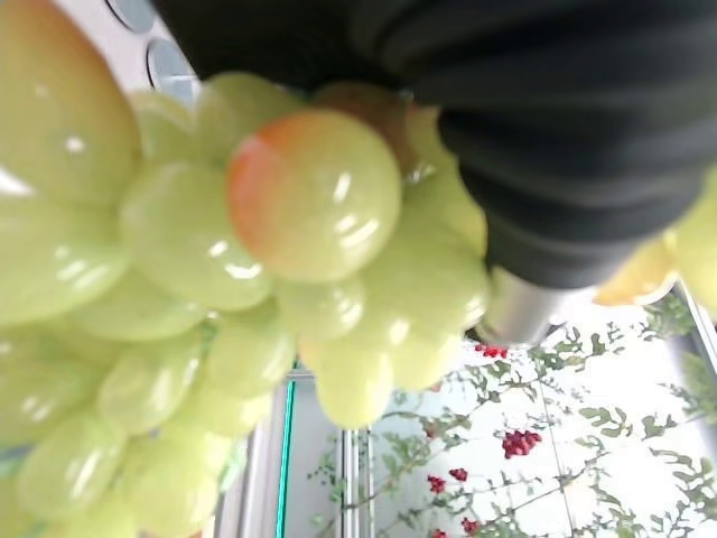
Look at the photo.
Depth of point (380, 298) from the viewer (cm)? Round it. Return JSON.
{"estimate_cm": 8}
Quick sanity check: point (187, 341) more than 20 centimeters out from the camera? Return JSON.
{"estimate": false}
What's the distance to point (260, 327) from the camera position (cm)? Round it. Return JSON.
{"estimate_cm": 9}
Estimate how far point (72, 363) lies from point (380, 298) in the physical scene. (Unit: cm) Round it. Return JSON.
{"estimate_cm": 7}
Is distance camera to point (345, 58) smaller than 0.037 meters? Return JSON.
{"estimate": false}
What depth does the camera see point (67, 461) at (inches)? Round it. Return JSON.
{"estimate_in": 3}
